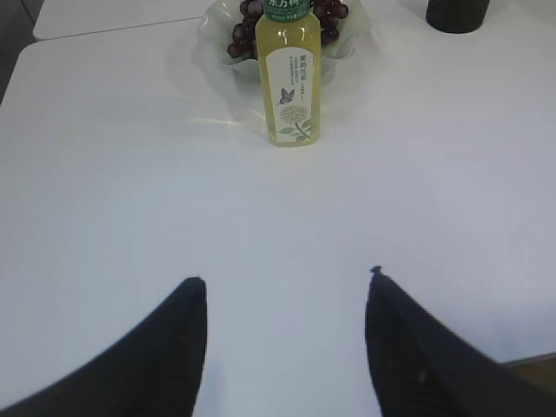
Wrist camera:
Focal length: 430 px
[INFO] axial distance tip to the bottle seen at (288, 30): 31cm
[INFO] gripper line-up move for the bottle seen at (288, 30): right: 0cm / up: 7cm
